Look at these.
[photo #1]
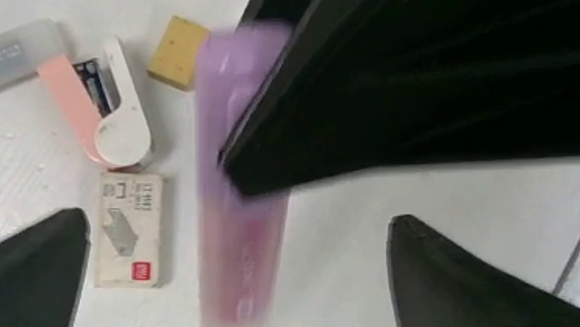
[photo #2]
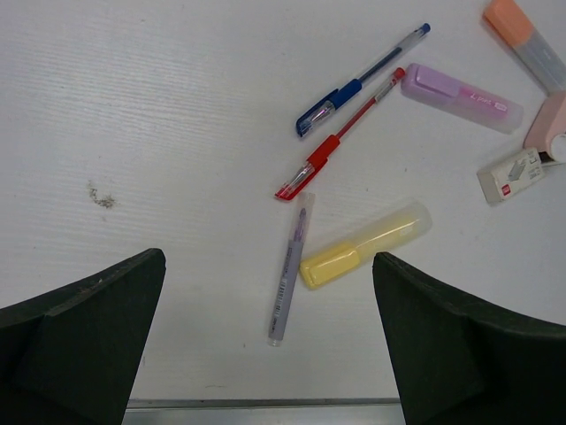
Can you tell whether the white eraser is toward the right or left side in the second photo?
right
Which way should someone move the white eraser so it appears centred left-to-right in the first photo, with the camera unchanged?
right
